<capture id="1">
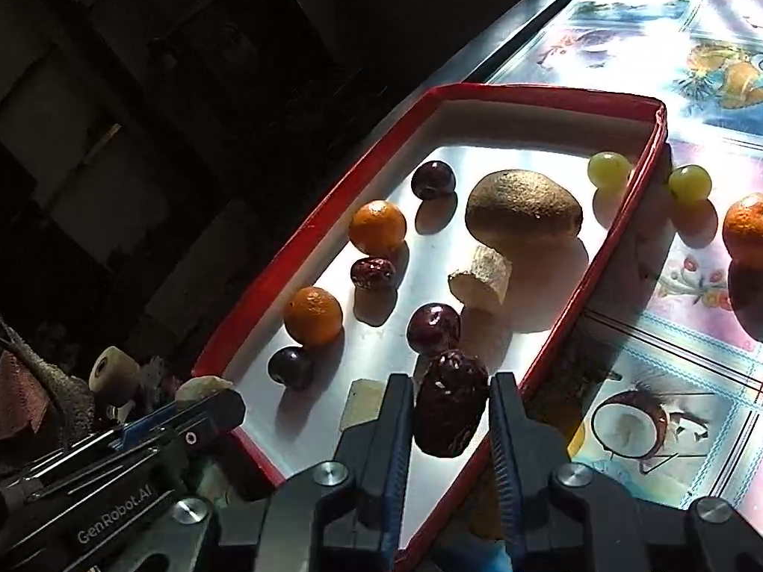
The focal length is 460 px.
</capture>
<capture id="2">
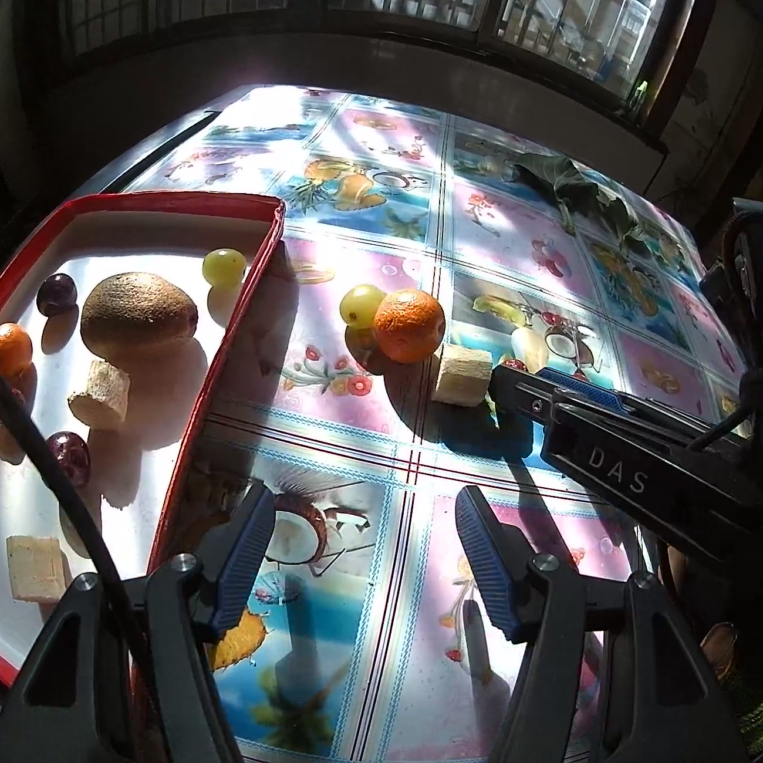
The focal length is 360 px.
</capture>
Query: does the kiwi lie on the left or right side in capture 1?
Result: Right
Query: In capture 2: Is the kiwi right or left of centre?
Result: Left
